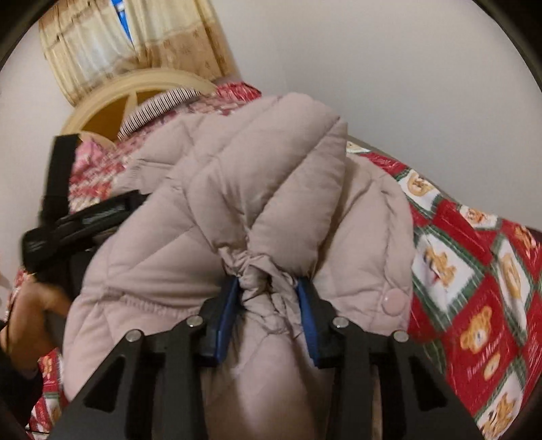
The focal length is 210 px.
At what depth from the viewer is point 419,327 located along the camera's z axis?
10.0 centimetres

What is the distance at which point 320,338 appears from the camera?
66mm

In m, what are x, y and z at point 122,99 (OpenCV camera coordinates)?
(-1.124, -1.047, 1.092)

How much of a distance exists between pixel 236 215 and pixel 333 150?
0.225 ft

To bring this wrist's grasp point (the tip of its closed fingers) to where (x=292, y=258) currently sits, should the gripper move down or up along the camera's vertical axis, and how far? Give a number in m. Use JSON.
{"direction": "up", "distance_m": 0.023}

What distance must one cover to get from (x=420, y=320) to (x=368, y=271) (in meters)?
0.072

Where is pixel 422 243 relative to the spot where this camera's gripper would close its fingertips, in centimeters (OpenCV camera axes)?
(13.6, -2.6, 1.2)

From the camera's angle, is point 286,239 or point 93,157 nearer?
point 286,239

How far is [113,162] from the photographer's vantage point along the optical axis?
713mm

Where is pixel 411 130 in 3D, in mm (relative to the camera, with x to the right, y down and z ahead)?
(720, -492, 733)

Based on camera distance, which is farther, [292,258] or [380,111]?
[380,111]

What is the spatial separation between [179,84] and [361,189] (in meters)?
1.748

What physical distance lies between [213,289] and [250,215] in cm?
4.5

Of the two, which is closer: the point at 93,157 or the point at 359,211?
the point at 359,211

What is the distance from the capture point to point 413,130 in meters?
0.720

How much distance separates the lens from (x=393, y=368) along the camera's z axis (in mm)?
48

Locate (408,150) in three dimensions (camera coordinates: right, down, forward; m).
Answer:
(0.752, -0.419, 0.825)

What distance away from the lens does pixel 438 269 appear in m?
0.120

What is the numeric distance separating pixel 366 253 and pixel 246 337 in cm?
7.3

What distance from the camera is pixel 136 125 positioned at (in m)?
1.046

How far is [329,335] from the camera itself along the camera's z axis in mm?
67

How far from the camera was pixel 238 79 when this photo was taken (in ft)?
4.610

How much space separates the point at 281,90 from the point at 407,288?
202.7cm

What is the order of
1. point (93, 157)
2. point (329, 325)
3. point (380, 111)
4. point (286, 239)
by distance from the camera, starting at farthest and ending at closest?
point (93, 157) → point (380, 111) → point (286, 239) → point (329, 325)

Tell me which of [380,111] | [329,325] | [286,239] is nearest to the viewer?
[329,325]

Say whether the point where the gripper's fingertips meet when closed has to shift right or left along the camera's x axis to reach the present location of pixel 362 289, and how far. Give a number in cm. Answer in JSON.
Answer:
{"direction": "right", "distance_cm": 4.5}

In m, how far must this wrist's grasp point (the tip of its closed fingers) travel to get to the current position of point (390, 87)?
1.102
